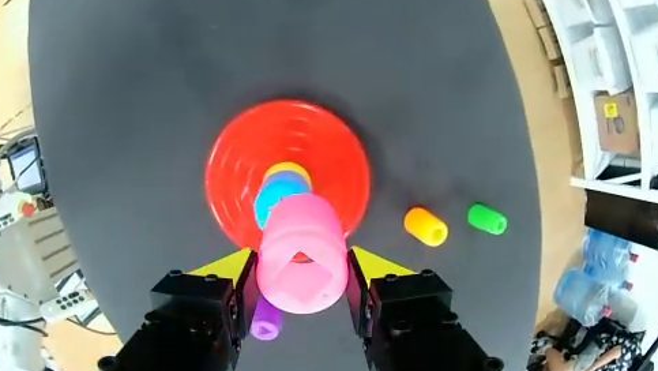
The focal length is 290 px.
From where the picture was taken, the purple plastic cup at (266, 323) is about 26 cm away.
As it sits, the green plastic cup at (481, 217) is 5 cm tall.
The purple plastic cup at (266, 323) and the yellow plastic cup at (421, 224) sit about 20 cm from each other.
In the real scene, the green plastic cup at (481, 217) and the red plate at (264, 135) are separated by 27 cm, point to point.
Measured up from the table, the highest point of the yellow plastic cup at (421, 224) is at 5 cm.
